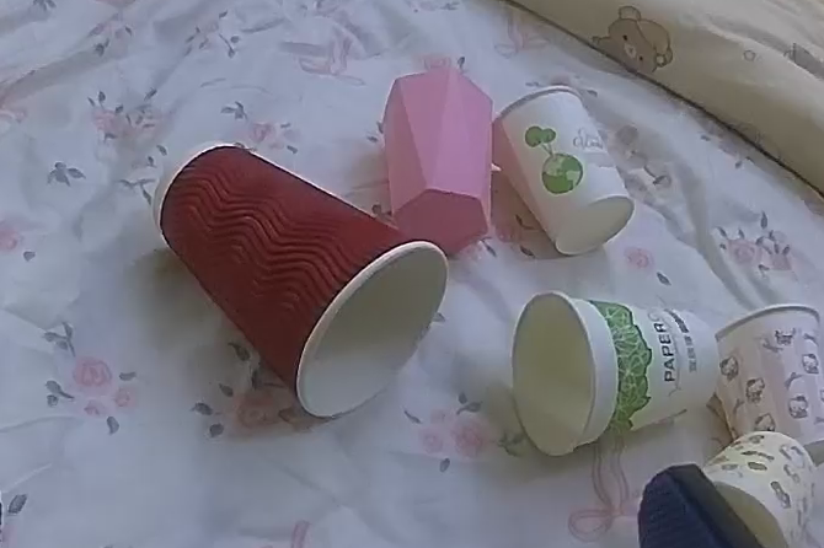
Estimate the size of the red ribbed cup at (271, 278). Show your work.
Real size ≈ 13.4 cm
Edge pixels: (160, 221), (412, 351)
Apparent size = √((412 − 160)² + (351 − 221)²) = 284 px
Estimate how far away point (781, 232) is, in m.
0.44
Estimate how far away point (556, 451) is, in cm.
31.7
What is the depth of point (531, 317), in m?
0.34
